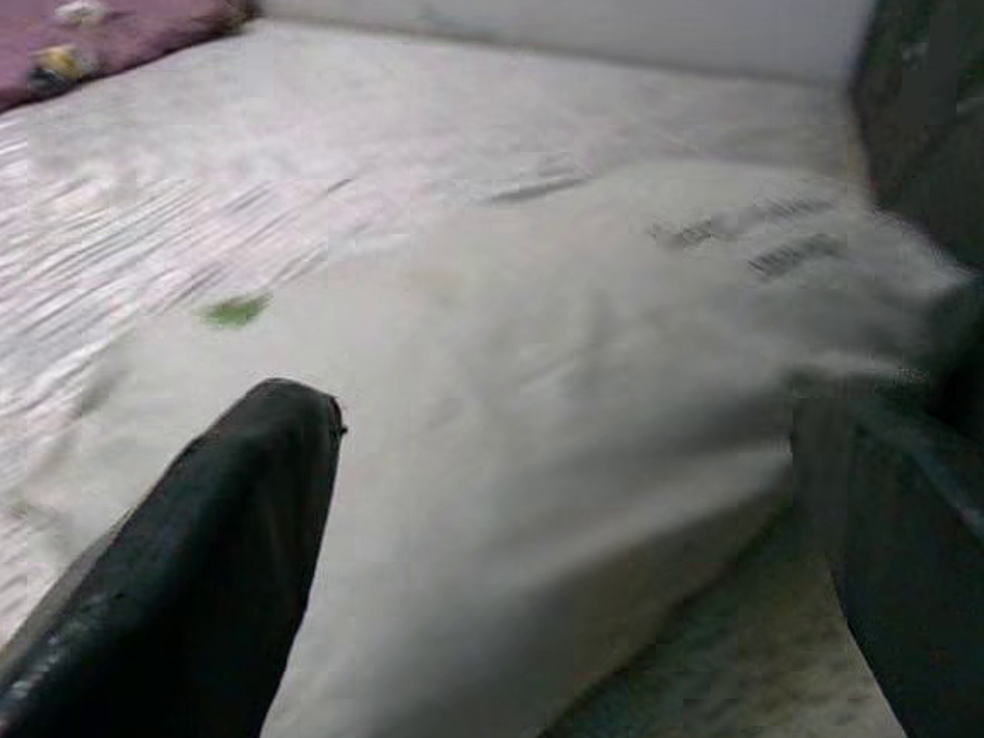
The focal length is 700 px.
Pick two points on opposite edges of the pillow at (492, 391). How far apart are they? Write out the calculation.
Physical span ≈ 26.0 cm
Opposite edges: (374, 258), (678, 601)
Apparent span = √((678 - 374)² + (601 - 258)²) = 458 px
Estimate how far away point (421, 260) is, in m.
0.417
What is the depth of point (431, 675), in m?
0.241
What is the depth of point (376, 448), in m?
0.299
